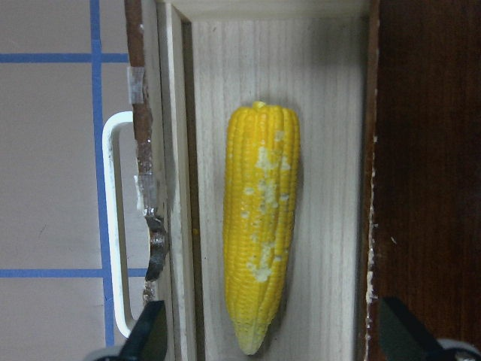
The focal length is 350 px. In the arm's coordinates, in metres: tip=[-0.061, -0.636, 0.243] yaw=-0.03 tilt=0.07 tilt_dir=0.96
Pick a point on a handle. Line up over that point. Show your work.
Handle: at (121, 119)
Where the gripper would land: (257, 259)
Offset right in the image ~ -0.091 m
Offset up in the image ~ 0.097 m
Image right, in the arm's axes = (cos(yaw), sin(yaw)) = (cos(-0.03), sin(-0.03)) = (1.000, -0.030)
Image up, in the arm's axes = (-sin(yaw), cos(yaw)) = (0.030, 1.000)
Move = offset right * image right + offset up * image up = -0.091 * (1.000, -0.030) + 0.097 * (0.030, 1.000) = (-0.088, 0.100) m
New position = tip + move = (-0.061, -0.636) + (-0.088, 0.100) = (-0.149, -0.536) m
Length of the move = sqrt((-0.088)**2 + 0.100**2) = 0.133 m
Lined up to begin with (within 0.02 m)? 0.133 >= 0.02, so no
